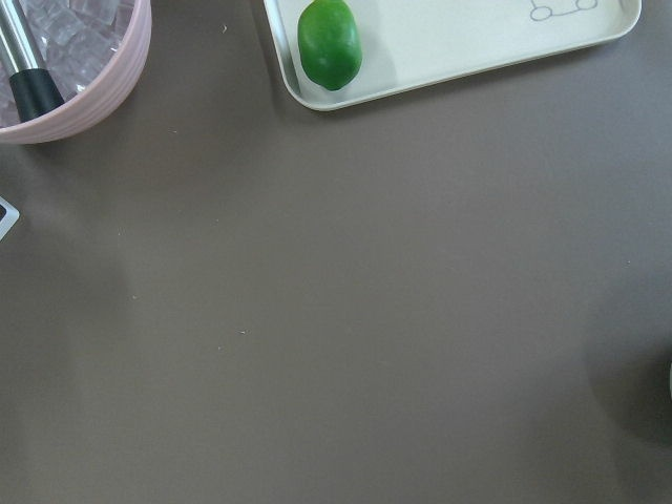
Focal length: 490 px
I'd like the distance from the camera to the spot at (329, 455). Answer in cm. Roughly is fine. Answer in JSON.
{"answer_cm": 38}
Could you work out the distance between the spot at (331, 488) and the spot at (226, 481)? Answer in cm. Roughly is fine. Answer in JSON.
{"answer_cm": 8}
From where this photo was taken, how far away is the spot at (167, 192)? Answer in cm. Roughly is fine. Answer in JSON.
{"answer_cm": 40}
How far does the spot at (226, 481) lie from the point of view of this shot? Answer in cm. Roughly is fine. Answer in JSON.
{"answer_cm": 37}
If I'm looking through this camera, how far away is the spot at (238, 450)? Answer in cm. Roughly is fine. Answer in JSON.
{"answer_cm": 38}
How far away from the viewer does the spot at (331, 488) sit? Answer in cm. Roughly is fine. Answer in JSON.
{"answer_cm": 37}
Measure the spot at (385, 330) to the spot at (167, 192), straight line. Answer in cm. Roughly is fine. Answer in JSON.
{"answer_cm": 21}
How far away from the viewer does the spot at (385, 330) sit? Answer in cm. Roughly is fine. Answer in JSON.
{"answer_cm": 39}
